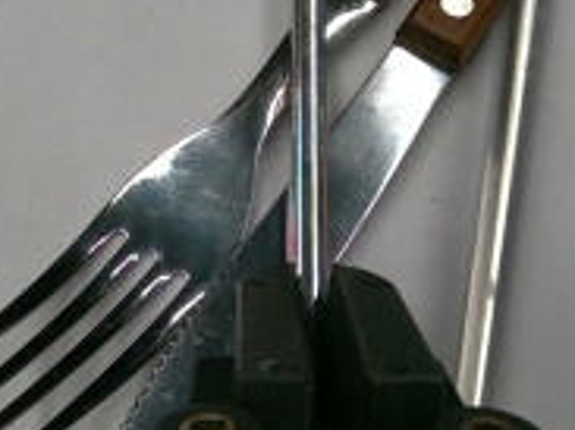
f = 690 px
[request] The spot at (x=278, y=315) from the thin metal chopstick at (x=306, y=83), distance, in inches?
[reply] about 2.2 in
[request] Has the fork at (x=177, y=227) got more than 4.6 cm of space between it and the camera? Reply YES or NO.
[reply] YES
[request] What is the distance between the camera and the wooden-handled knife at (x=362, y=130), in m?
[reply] about 0.123 m
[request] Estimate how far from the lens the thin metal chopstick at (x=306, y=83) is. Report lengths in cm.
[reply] about 12.5 cm
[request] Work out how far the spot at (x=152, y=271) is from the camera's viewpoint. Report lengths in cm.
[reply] about 11.1 cm
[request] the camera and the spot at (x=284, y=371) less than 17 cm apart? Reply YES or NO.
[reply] YES
